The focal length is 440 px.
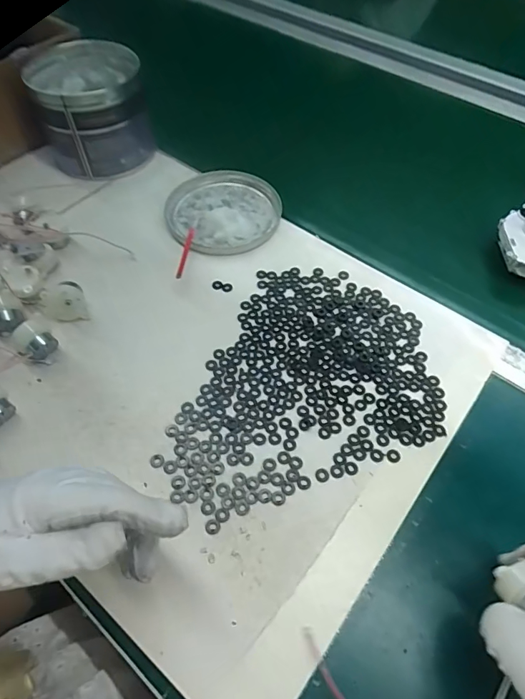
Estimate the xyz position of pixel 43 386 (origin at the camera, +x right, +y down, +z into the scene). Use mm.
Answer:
(-188, 32, 377)

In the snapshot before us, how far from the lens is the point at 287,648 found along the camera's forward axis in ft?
0.905

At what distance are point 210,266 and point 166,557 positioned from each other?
11.01 inches

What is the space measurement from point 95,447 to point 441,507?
270 mm

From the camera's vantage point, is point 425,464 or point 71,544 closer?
point 71,544

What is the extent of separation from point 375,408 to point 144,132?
409 mm

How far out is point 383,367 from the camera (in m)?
0.394

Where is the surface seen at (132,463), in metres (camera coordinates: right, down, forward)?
(-0.101, 0.089, 0.341)

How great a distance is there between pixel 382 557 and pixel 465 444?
118mm

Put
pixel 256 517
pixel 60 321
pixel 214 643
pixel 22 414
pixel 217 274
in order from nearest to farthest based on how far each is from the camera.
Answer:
pixel 214 643
pixel 256 517
pixel 22 414
pixel 60 321
pixel 217 274

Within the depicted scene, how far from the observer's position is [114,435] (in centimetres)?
35.3

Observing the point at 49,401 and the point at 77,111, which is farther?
the point at 77,111

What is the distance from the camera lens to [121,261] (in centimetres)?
46.6

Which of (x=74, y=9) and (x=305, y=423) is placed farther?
(x=74, y=9)

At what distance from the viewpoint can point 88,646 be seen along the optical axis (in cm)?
38.5

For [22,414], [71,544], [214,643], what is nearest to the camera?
[71,544]

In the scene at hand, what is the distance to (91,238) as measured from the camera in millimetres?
458

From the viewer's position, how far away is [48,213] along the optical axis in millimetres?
466

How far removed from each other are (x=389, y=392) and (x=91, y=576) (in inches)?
10.51

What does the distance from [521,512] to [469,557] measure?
5.7 cm

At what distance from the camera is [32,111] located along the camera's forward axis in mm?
469

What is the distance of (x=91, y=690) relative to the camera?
1.125ft

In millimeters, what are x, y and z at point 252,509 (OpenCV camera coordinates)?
(-7, 118, 324)
